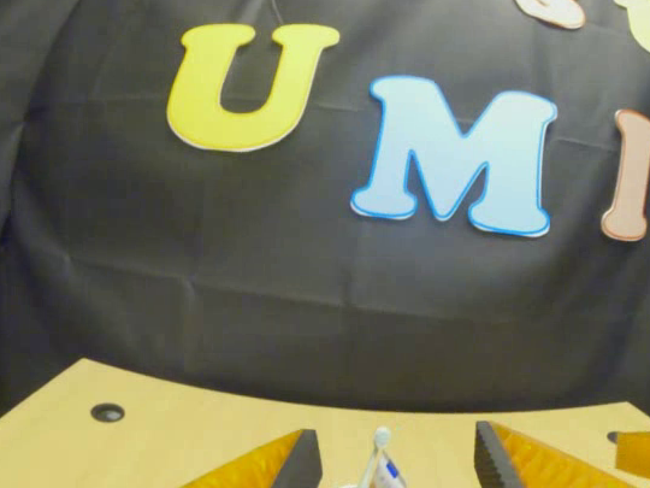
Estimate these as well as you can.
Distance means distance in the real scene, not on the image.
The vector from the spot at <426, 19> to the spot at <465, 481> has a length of 108cm.
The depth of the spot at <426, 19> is 77cm.
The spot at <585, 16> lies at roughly 74cm from the camera.
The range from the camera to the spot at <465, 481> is 44cm.
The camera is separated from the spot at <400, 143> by 78cm.
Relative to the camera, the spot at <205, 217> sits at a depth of 80cm.
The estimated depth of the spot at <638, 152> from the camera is 72cm.
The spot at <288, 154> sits 79cm from the camera.
